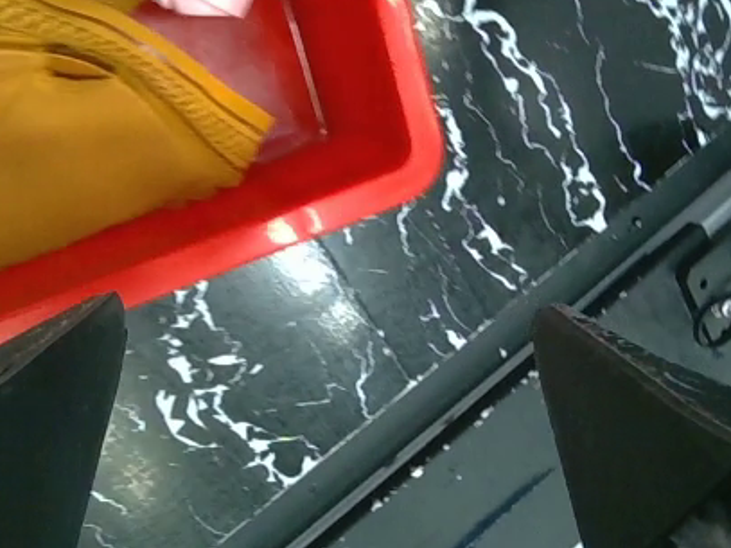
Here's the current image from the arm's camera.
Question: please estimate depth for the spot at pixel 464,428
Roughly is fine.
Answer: ~16 in.

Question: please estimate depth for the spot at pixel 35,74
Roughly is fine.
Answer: ~9 in.

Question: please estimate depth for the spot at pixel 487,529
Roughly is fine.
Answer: ~16 in.

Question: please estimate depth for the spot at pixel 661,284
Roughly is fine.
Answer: ~17 in.

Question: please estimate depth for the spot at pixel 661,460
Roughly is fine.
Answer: ~4 in.

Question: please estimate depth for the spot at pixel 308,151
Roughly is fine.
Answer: ~12 in.

